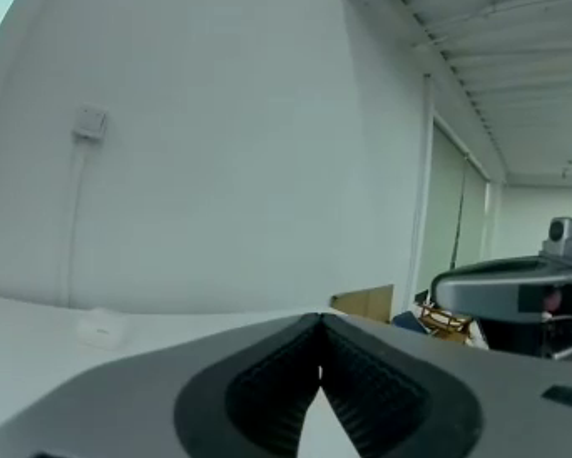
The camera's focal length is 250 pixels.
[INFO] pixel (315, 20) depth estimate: 92 cm.
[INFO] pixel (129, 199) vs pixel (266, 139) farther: Pixel (266, 139).
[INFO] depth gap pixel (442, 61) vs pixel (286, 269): 50 cm.
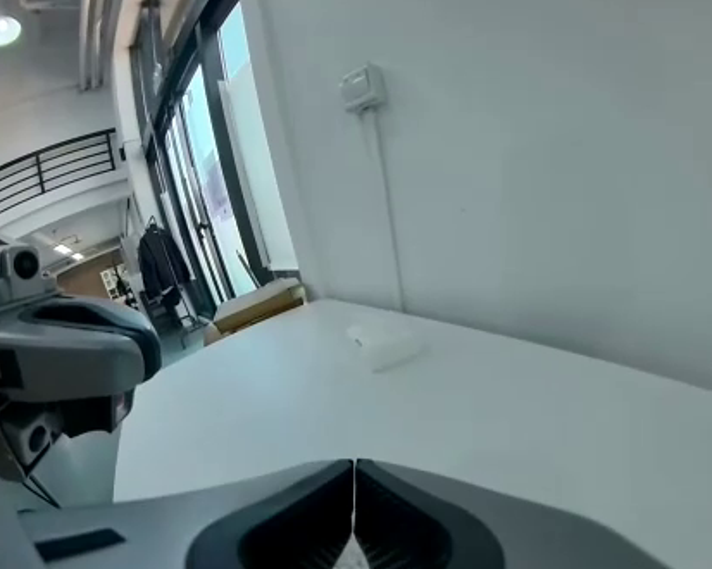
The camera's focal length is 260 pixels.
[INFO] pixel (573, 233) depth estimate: 34 cm.
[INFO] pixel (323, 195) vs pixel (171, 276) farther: Pixel (171, 276).
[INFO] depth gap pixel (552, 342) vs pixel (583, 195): 8 cm.
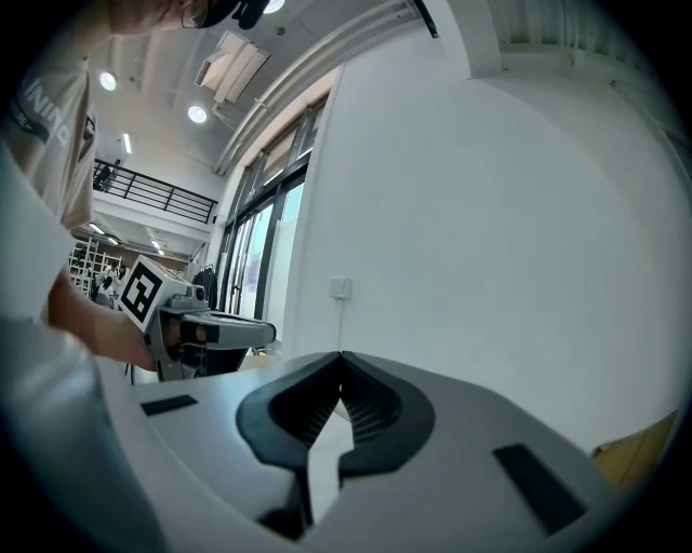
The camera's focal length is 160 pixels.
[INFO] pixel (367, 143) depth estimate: 72 cm.
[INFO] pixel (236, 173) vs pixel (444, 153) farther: Pixel (236, 173).
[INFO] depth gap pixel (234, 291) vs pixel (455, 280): 175 cm.
